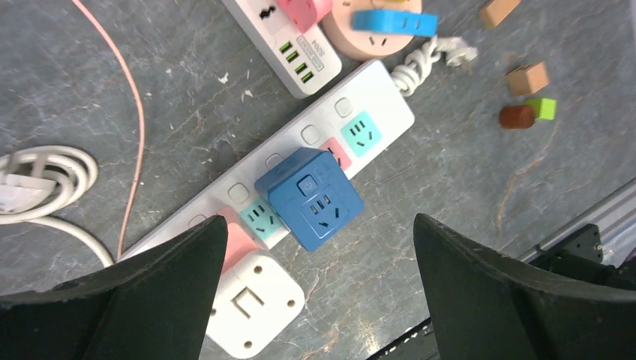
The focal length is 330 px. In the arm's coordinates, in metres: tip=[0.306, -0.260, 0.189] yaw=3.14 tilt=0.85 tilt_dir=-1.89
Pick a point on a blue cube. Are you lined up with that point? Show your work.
Blue cube: at (305, 187)
Spot straight below the gripper: (278, 197)
Error right in the image ≈ 0.020 m
Error up in the image ≈ 0.006 m
Image right, in the arm's axes = (cos(yaw), sin(yaw)) = (cos(3.14), sin(3.14)) = (-1.000, 0.002)
Image up, in the arm's axes = (-sin(yaw), cos(yaw)) = (-0.002, -1.000)
Move = error right × image right + error up × image up = 0.020 × (-1.000, 0.002) + 0.006 × (-0.002, -1.000) = (-0.020, -0.006) m
Target = tip + move = (0.306, -0.260) + (-0.020, -0.006) = (0.286, -0.266) m
Distance to move = √((-0.020)² + (-0.006)²) = 0.021 m
Lined up (within 0.02 m)? 0.021 ≥ 0.02, so no
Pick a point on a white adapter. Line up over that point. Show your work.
White adapter: at (259, 299)
Spot straight below the gripper: (278, 197)
Error right in the image ≈ -0.017 m
Error up in the image ≈ -0.070 m
Image right, in the arm's axes = (cos(yaw), sin(yaw)) = (cos(3.14), sin(3.14)) = (-1.000, 0.002)
Image up, in the arm's axes = (-sin(yaw), cos(yaw)) = (-0.002, -1.000)
Move = error right × image right + error up × image up = -0.017 × (-1.000, 0.002) + (-0.070) × (-0.002, -1.000) = (0.017, 0.070) m
Target = tip + move = (0.306, -0.260) + (0.017, 0.070) = (0.323, -0.190) m
Distance to move = √(0.017² + 0.070²) = 0.072 m
Lined up before moving (within 0.02 m)? 0.072 ≥ 0.02, so no
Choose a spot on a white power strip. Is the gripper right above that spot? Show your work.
White power strip: at (365, 97)
Spot straight below the gripper: (278, 197)
Error right in the image ≈ 0.099 m
Error up in the image ≈ 0.085 m
Image right, in the arm's axes = (cos(yaw), sin(yaw)) = (cos(3.14), sin(3.14)) = (-1.000, 0.002)
Image up, in the arm's axes = (-sin(yaw), cos(yaw)) = (-0.002, -1.000)
Move = error right × image right + error up × image up = 0.099 × (-1.000, 0.002) + 0.085 × (-0.002, -1.000) = (-0.099, -0.085) m
Target = tip + move = (0.306, -0.260) + (-0.099, -0.085) = (0.207, -0.345) m
Distance to move = √((-0.099)² + (-0.085)²) = 0.130 m
Lined up (within 0.02 m)? 0.130 ≥ 0.02, so no
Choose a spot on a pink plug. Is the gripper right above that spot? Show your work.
Pink plug: at (307, 18)
Spot straight below the gripper: (278, 197)
Error right in the image ≈ 0.031 m
Error up in the image ≈ 0.137 m
Image right, in the arm's axes = (cos(yaw), sin(yaw)) = (cos(3.14), sin(3.14)) = (-1.000, 0.002)
Image up, in the arm's axes = (-sin(yaw), cos(yaw)) = (-0.002, -1.000)
Move = error right × image right + error up × image up = 0.031 × (-1.000, 0.002) + 0.137 × (-0.002, -1.000) = (-0.031, -0.137) m
Target = tip + move = (0.306, -0.260) + (-0.031, -0.137) = (0.275, -0.397) m
Distance to move = √((-0.031)² + (-0.137)²) = 0.140 m
Lined up (within 0.02 m)? 0.140 ≥ 0.02, so no
